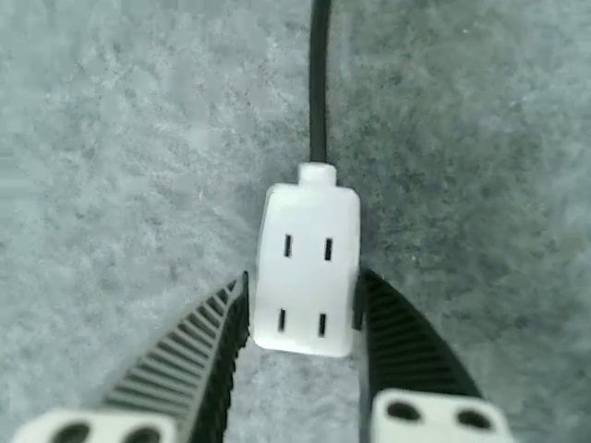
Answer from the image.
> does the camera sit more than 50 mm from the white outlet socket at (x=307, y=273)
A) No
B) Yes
B
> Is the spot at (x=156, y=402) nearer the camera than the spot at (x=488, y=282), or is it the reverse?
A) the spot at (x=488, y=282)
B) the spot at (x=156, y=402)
B
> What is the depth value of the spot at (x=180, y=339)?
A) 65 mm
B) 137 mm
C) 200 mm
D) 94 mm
D
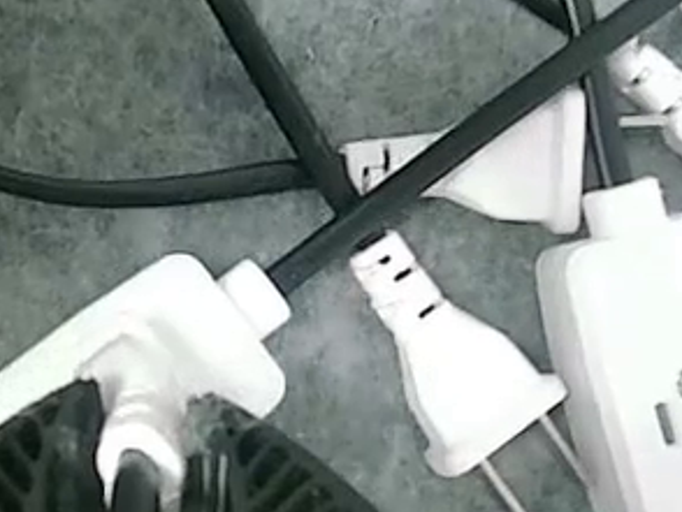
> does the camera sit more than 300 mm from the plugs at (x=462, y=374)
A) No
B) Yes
A
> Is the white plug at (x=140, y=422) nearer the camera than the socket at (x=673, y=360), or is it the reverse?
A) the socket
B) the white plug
B
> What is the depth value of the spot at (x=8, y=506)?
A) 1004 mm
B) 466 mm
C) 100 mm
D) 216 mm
C
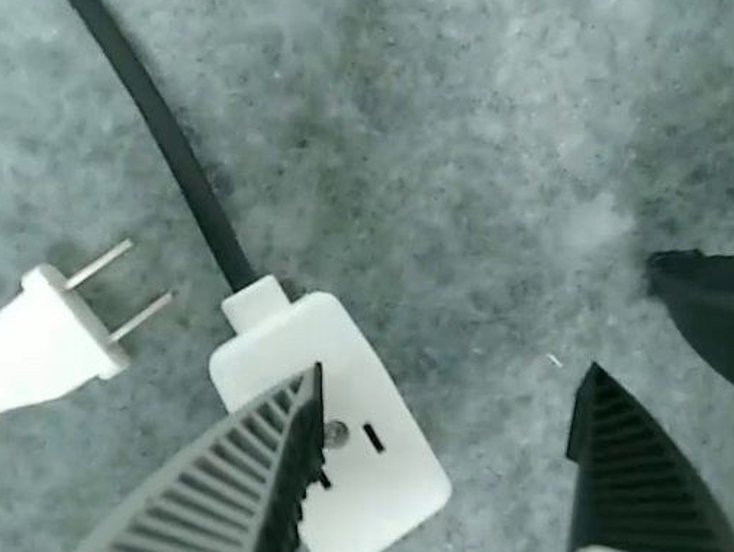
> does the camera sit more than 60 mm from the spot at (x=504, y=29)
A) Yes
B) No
A
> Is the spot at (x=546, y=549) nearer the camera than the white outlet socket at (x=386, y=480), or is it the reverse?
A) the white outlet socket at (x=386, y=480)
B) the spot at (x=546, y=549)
A
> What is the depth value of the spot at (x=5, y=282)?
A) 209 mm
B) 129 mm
B
